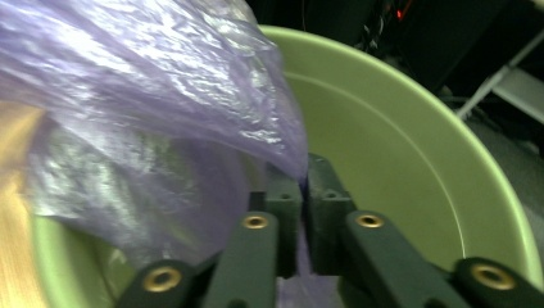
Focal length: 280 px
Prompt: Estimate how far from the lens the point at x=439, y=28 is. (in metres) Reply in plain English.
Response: The depth of the point at x=439, y=28 is 1.481 metres.

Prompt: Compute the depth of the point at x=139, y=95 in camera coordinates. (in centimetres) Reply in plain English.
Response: From the lens, the point at x=139, y=95 is about 8.7 centimetres away.

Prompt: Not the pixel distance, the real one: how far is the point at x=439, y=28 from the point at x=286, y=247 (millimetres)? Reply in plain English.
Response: The straight-line distance between the point at x=439, y=28 and the point at x=286, y=247 is 1811 millimetres.

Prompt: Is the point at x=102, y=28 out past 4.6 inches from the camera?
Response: no

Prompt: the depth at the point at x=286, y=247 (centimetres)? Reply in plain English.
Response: Seen from the camera, the point at x=286, y=247 lies at a depth of 7.4 centimetres.

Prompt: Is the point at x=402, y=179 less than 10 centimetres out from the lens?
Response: no

